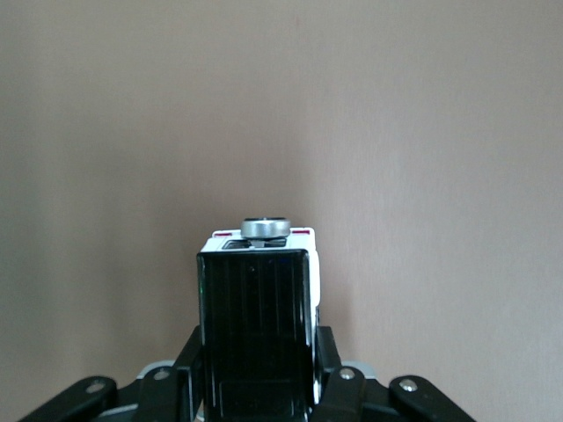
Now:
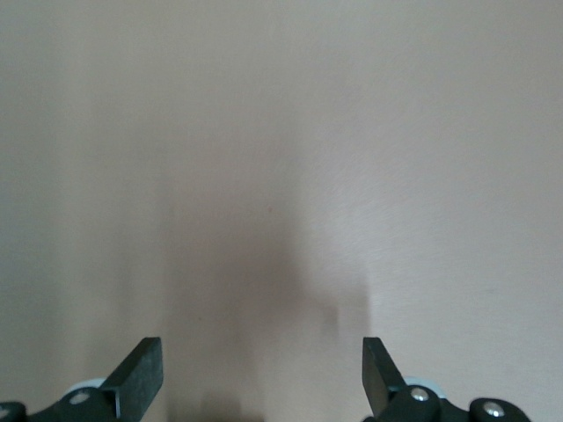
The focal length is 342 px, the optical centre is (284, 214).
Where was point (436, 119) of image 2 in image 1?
out of view
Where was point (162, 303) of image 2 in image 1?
[186, 127]
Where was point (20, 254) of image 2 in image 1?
[28, 89]
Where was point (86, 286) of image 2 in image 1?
[103, 117]
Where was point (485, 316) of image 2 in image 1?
[541, 113]
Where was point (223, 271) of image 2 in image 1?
[250, 86]
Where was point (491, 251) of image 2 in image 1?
[546, 39]
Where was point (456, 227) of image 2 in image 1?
[504, 17]
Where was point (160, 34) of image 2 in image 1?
out of view
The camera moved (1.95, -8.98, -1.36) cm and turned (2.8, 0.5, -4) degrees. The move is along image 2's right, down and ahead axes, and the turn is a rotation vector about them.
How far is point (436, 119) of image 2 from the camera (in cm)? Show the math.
Same point in image 1: out of view, so can't triangulate
Depth by eye ≈ 19.2 cm
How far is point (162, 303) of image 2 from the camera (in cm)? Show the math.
Same point in image 1: (186, 127)
Lens distortion: small
Without the rotation = (186, 127) rotated by (-2.8, -0.5, 4) degrees = (190, 138)
Parallax in y = 138 - 303 = -165 px
Pixels from centre = 138 - 214 = -76 px
Depth = (focal length * move down - pixels from centre * move ahead) / parallax = (342 * (-8.98) - (-76) * (-1.36)) / (-165) = (-3071.16 - 103.36) / (-165) = -3174.52 / (-165) = 19.2 cm
